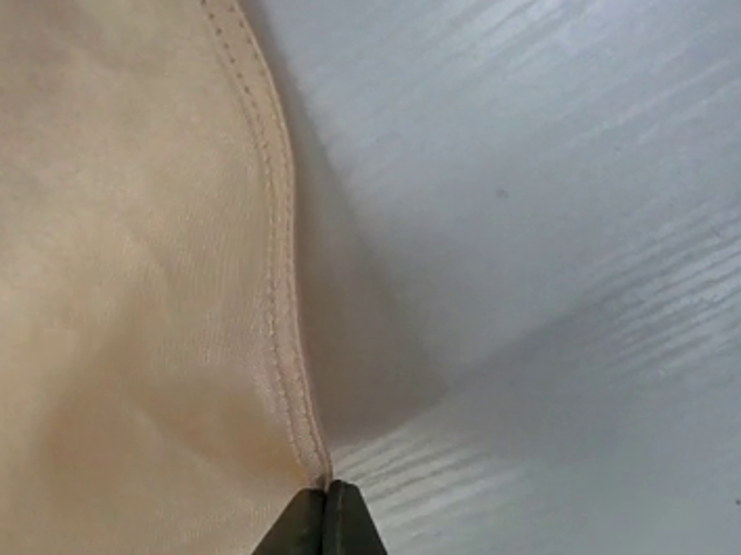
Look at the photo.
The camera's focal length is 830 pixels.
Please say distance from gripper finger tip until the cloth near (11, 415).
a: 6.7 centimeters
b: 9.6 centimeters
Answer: b: 9.6 centimeters
